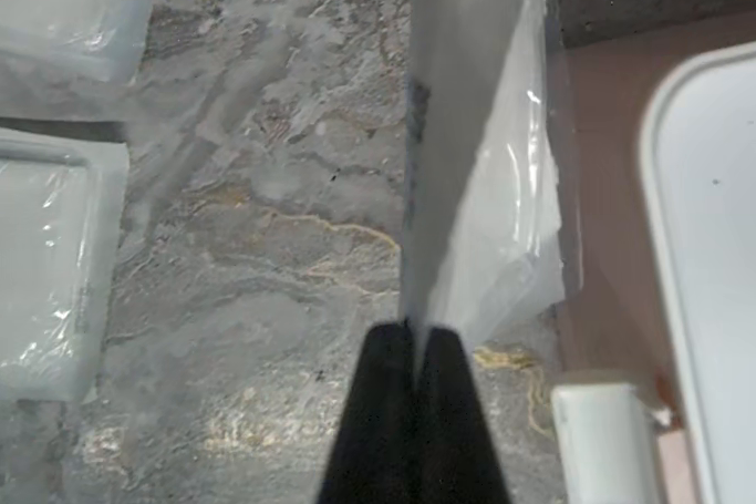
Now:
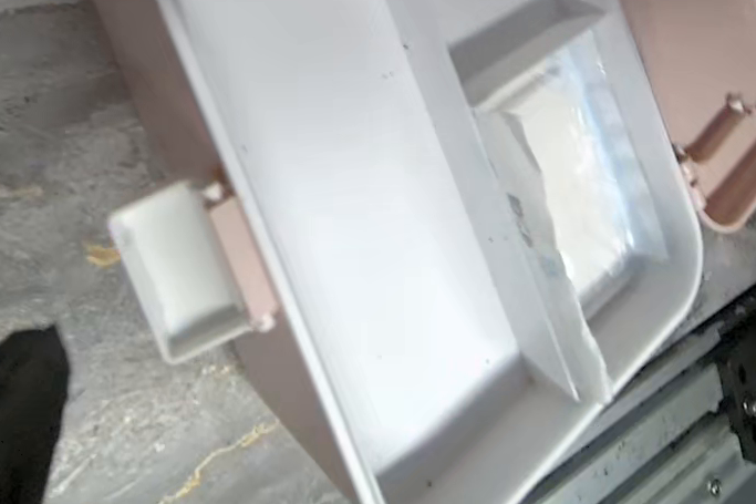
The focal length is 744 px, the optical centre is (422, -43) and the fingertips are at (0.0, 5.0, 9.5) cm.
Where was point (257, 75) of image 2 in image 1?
[711, 294]
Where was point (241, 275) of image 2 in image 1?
out of view
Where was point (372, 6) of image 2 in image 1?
out of view
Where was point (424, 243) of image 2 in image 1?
out of view
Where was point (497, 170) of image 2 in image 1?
out of view
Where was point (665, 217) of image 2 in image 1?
out of view
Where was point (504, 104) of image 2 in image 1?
out of view
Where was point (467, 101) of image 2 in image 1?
out of view
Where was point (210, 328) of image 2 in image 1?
out of view
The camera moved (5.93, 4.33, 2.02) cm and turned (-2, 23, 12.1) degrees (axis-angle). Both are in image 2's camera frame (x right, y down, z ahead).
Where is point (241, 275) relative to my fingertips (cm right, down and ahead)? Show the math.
Match in image 1: out of view, so can't triangulate
Depth by eye ≈ 20.2 cm
Right of the camera ≈ -4.9 cm
Down from the camera ≈ 8.1 cm
Offset = (right, down, depth) - fingertips = (-4.9, 8.1, 20.2) - (0.0, 5.0, 9.5) = (-4.9, 3.1, 10.7) cm
Would the fingertips close on that exact spot? no
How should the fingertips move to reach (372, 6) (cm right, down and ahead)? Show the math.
Match in image 1: out of view, so can't triangulate
Depth by eye ≈ 25.9 cm
Right of the camera = (x - centre x) · depth / focal length = (372 - 422) · 25.9 / 744 = -1.7 cm
Down from the camera = (y - centre y) · depth / focal length = (6 - (-43)) · 25.9 / 744 = 1.7 cm
Offset = (right, down, depth) - fingertips = (-1.7, 1.7, 25.9) - (0.0, 5.0, 9.5) = (-1.7, -3.3, 16.4) cm
Would the fingertips close on that exact spot? no
